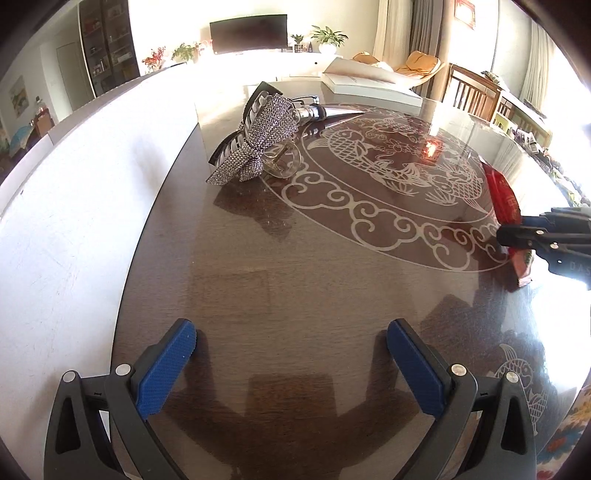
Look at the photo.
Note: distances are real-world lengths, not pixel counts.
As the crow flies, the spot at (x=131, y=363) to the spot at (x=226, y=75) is two thousand eight hundred eighty-nine millimetres.
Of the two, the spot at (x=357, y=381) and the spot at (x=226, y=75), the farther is the spot at (x=226, y=75).
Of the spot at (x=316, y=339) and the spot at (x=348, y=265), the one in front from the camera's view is the spot at (x=316, y=339).
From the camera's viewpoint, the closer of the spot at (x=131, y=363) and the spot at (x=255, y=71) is the spot at (x=131, y=363).
